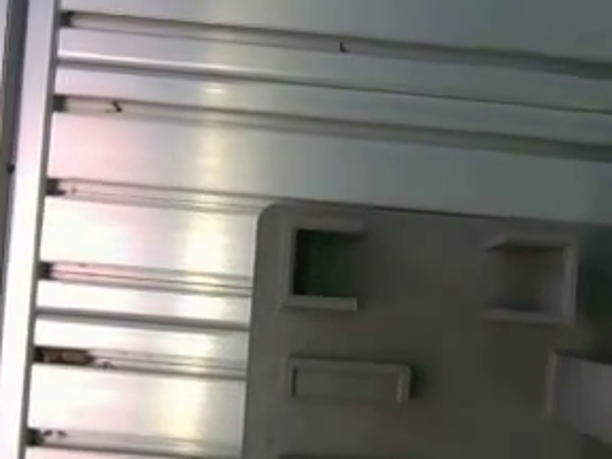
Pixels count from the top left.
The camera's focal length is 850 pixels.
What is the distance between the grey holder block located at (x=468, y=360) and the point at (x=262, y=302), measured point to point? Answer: 10.0 centimetres
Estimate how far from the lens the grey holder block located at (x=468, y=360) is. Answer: 39.0 centimetres
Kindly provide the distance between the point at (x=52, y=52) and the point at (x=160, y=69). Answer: 5.1 centimetres
